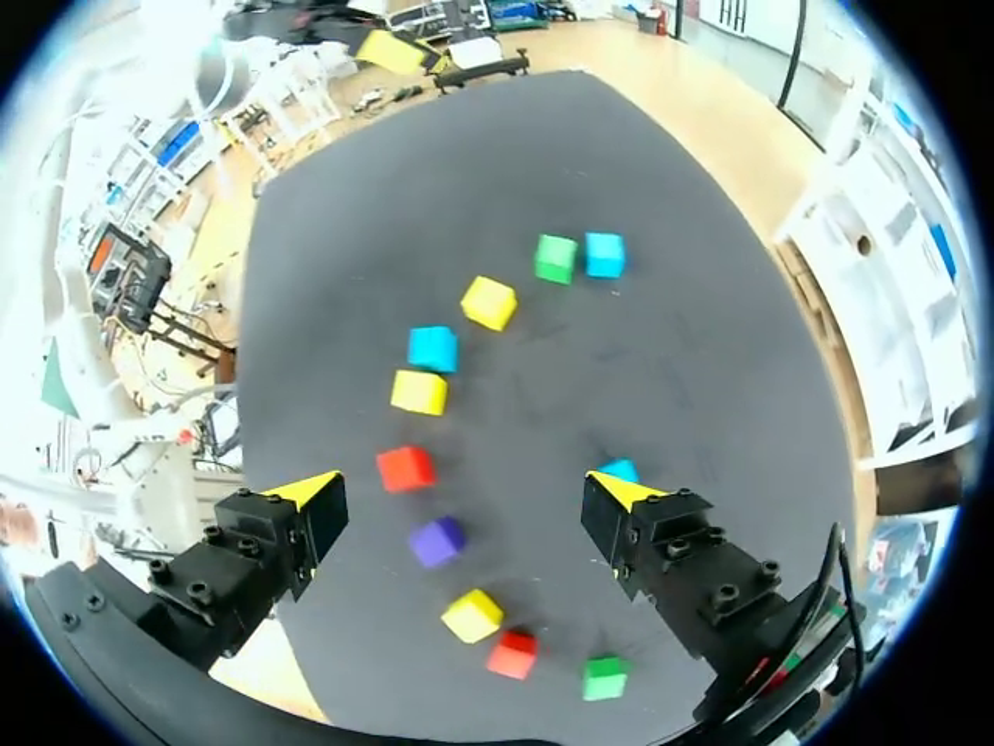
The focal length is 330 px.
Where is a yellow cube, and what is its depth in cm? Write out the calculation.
Position in the image: (488, 302)
Opposite edges: (468, 292), (511, 313)
Size in the image = √((511 − 468)² + (313 − 292)²) = 48 px
Actual size ≈ 4.1 cm
Distance from the camera = focal length × actual size / size in the image = 330 × 4.1 / 48 = 28.2 cm
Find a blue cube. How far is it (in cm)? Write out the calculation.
Position in the image: (432, 350)
Opposite edges: (409, 349), (455, 349)
Size in the image = 455 − 409 = 46 px
Actual size ≈ 3.9 cm
Distance from the camera = focal length × actual size / size in the image = 330 × 3.9 / 46 = 28.0 cm
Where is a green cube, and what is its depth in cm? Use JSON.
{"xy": [556, 252], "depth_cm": 27.3}
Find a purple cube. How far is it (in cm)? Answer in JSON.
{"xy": [437, 543], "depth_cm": 21.8}
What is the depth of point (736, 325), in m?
0.25
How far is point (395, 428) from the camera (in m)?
0.28
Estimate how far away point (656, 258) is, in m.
0.28
